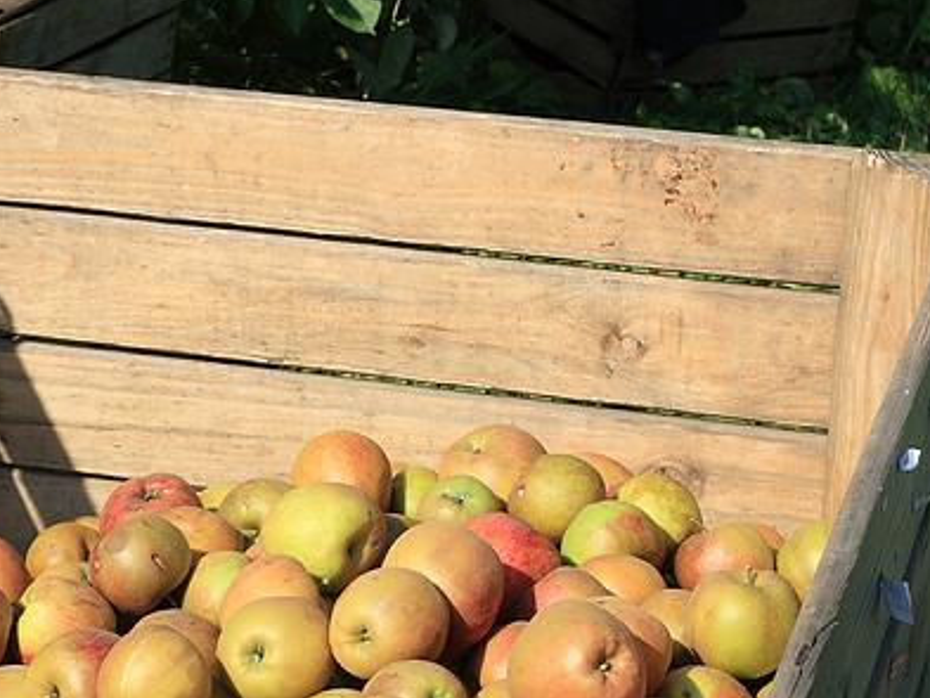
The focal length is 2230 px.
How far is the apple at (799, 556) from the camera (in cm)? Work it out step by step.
Opposite edges: (827, 524), (797, 596)
Actual span ≈ 10.1 cm
Apparent span = sqrt((827 - 797)^2 + (596 - 524)^2) = 78 px
Distance = focal length * actual span / apparent span = 2230 * 10.1 / 78 = 288.8 cm
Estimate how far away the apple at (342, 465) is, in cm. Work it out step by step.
Opposite edges: (297, 453), (393, 480)
Actual span ≈ 14.1 cm
Apparent span = sqrt((393 - 297)^2 + (480 - 453)^2) = 100 px
Distance = focal length * actual span / apparent span = 2230 * 14.1 / 100 = 314.4 cm
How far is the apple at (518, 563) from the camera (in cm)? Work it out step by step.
Opposite edges: (490, 512), (531, 613)
Actual span ≈ 14.2 cm
Apparent span = sqrt((531 - 490)^2 + (613 - 512)^2) = 109 px
Distance = focal length * actual span / apparent span = 2230 * 14.2 / 109 = 290.5 cm
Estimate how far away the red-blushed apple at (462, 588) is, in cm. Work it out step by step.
Opposite edges: (410, 526), (490, 631)
Actual span ≈ 16.4 cm
Apparent span = sqrt((490 - 410)^2 + (631 - 526)^2) = 132 px
Distance = focal length * actual span / apparent span = 2230 * 16.4 / 132 = 277.1 cm
